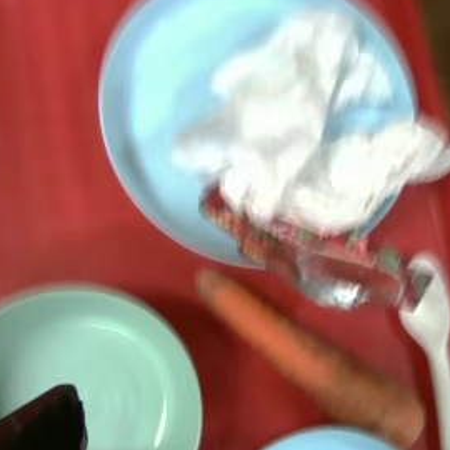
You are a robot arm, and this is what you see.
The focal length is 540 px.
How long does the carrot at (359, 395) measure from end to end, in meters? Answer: Approximately 0.135 meters.
